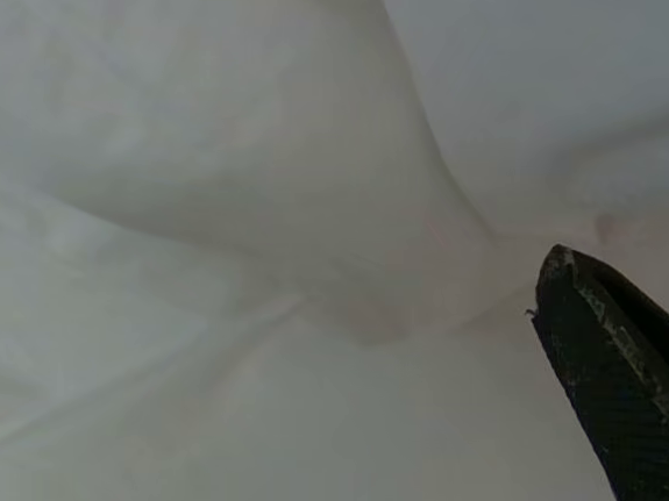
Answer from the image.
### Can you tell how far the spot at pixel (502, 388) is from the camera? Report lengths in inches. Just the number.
7.2

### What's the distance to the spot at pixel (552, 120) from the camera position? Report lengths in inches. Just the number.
5.0

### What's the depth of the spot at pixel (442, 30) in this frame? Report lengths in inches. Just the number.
5.1

